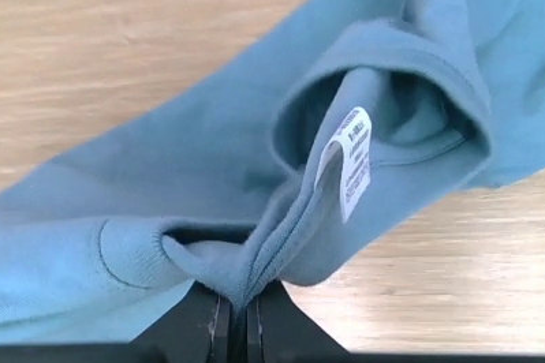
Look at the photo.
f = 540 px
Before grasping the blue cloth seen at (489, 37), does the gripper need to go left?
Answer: no
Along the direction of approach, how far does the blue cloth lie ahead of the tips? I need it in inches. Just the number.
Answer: 9.8
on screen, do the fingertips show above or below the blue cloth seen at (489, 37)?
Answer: below
